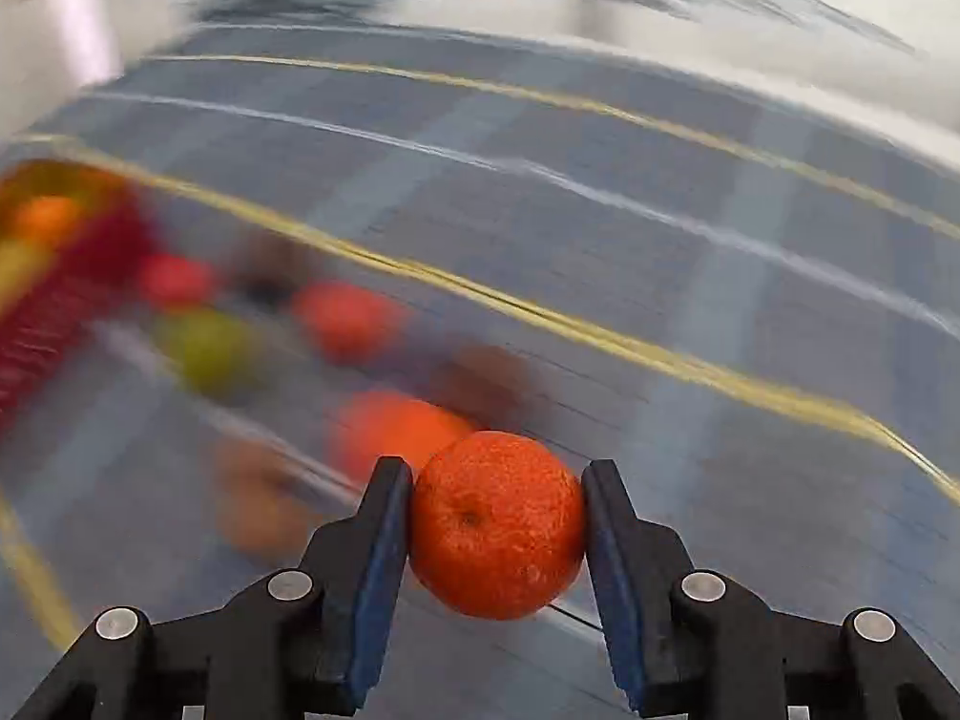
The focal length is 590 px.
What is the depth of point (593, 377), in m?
0.229
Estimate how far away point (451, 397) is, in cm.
20.3
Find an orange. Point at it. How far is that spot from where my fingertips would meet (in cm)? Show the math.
Where the fingertips would meet: at (497, 482), depth ≈ 12.9 cm
Orange: at (498, 511), depth ≈ 9.7 cm
Forward = object depth - fingertip depth = 9.7 - 12.9 = -3.2 cm
Right of the fingertips ≈ 0.0 cm
Down from the fingertips ≈ -0.4 cm
Total distance = sqrt(forward^2 + right^2 + down^2) = sqrt((-3.2)^2 + 0.0^2 + (-0.4)^2) = 3.2 cm
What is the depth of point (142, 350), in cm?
24.8
